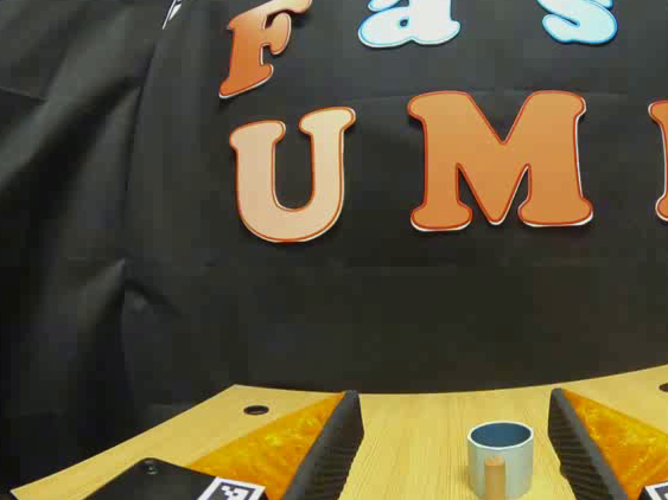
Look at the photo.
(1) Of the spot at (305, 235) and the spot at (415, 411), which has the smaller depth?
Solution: The spot at (415, 411).
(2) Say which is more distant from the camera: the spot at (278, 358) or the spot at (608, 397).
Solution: The spot at (278, 358).
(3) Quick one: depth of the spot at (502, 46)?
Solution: 0.607m.
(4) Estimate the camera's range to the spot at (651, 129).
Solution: 0.513m.
